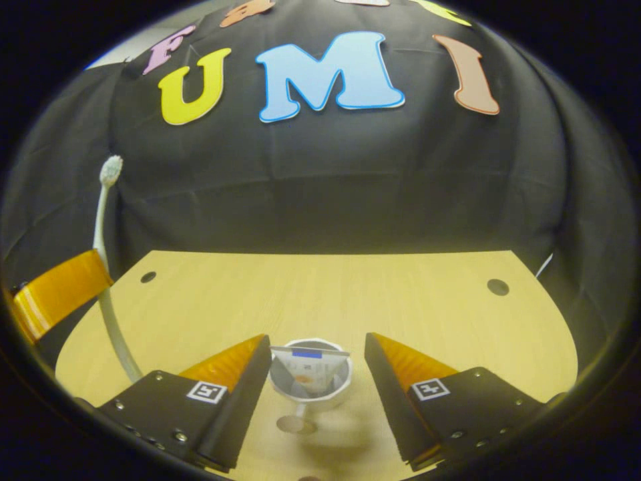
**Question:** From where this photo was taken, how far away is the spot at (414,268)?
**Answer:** Around 428 mm.

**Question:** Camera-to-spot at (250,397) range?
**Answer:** Estimated at 76 mm.

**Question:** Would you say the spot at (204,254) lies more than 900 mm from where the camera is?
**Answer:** no

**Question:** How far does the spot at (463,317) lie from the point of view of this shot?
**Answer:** It's roughly 280 mm from the lens.

